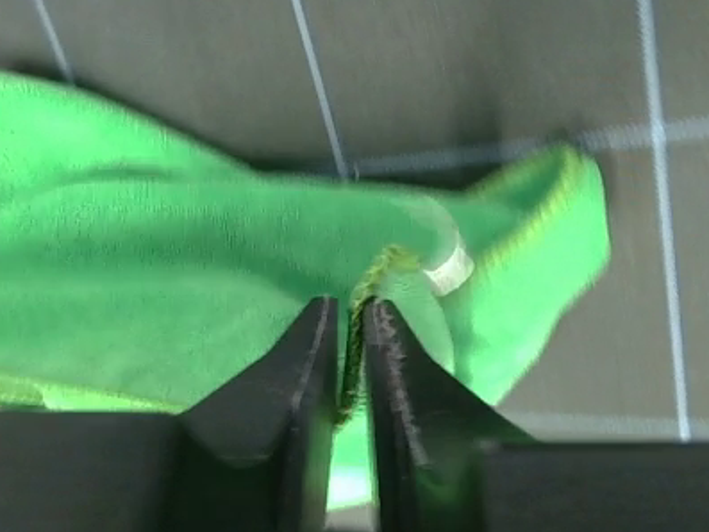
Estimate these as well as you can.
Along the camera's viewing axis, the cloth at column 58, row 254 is 10 inches out.
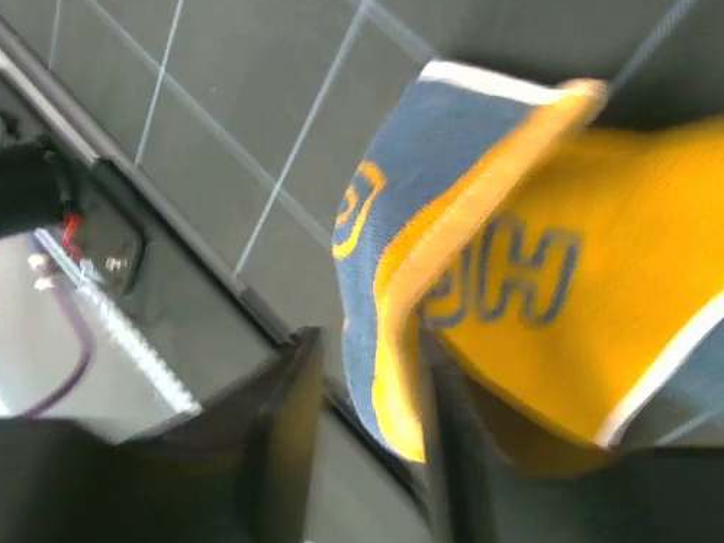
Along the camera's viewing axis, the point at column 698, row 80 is 7 inches out.
